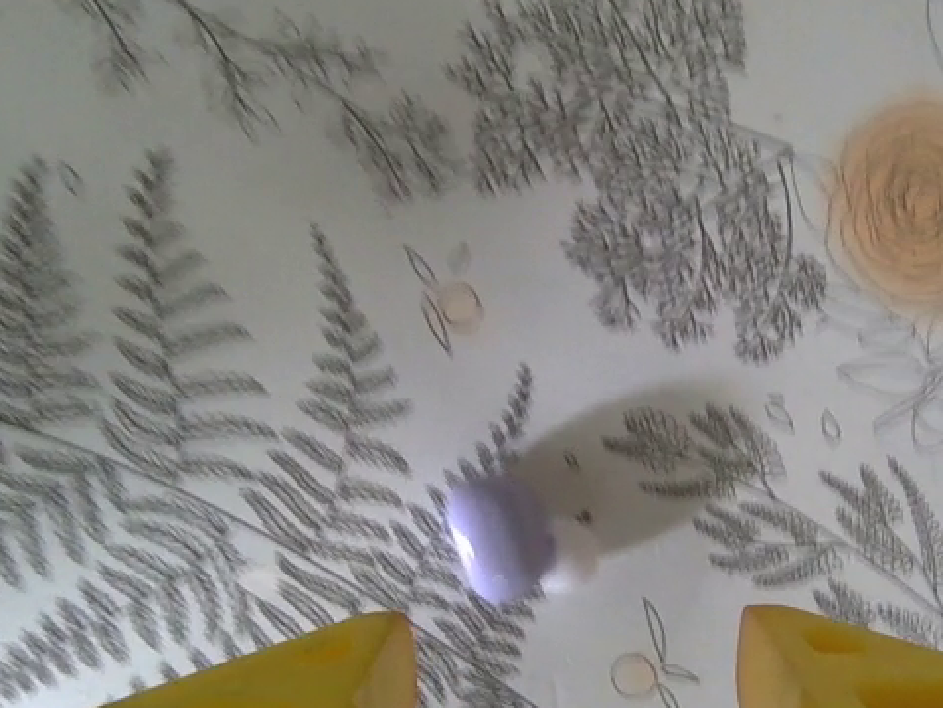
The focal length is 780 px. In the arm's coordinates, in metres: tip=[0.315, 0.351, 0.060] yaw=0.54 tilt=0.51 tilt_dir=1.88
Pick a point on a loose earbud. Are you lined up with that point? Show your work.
Loose earbud: at (509, 536)
Going straight down, the gripper lands at: (547, 574)
Error right in the image ≈ -0.006 m
Error up in the image ≈ 0.007 m
Image right, in the arm's axes = (cos(yaw), sin(yaw)) = (cos(0.54), sin(0.54)) = (0.858, 0.514)
Image up, in the arm's axes = (-sin(yaw), cos(yaw)) = (-0.514, 0.858)
Move = error right * image right + error up * image up = -0.006 * (0.858, 0.514) + 0.007 * (-0.514, 0.858) = (-0.009, 0.003) m
Target = tip + move = (0.315, 0.351) + (-0.009, 0.003) = (0.306, 0.354) m
Length of the move = sqrt((-0.009)^2 + 0.003^2) = 0.009 m
Lined up (within 0.02 m)? 0.009 < 0.02, so yes
